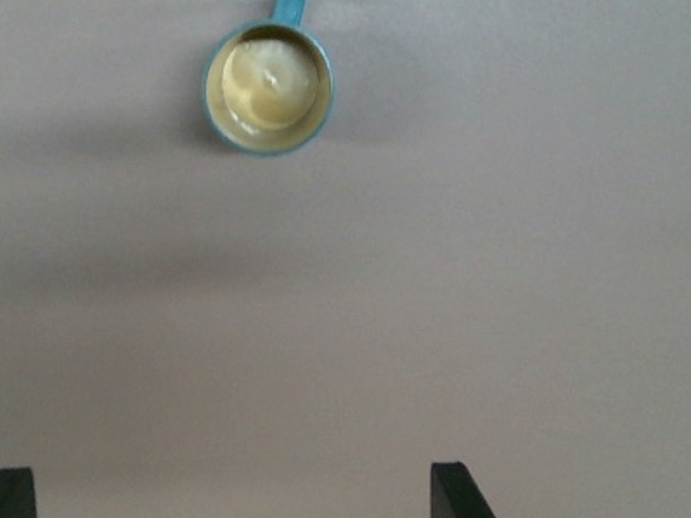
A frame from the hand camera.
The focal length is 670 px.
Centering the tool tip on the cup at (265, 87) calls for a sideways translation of 0.003m to the right.
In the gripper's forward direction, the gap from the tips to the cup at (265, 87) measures 0.349m.
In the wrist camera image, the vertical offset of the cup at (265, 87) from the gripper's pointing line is 0.125m up.
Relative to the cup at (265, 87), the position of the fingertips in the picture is lower.
